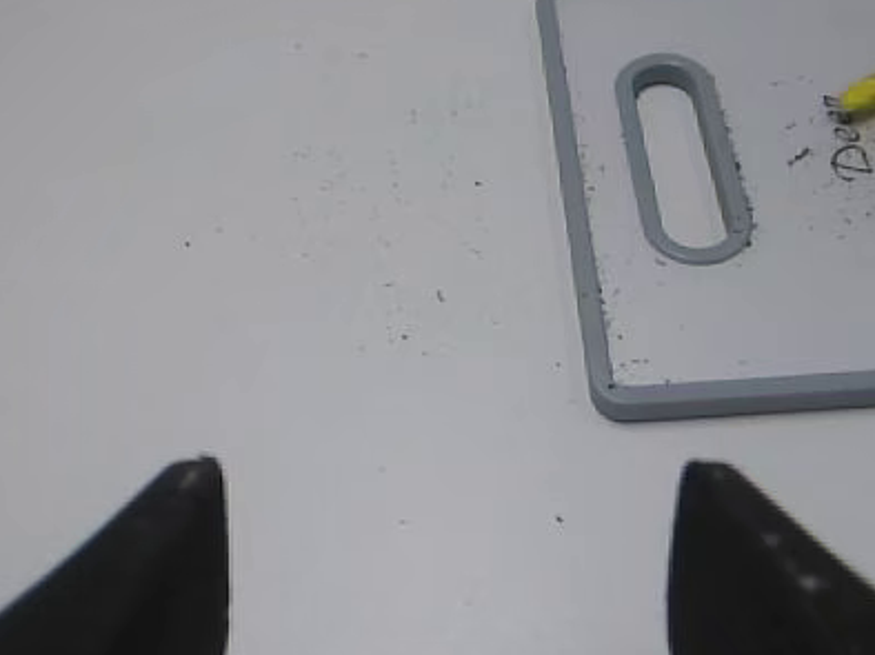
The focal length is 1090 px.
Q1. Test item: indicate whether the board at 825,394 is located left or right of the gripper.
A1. Right.

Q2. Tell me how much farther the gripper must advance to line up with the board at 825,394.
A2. 22.1 cm.

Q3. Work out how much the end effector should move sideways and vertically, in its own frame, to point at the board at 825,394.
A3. Right 12.7 cm; down 9.7 cm.

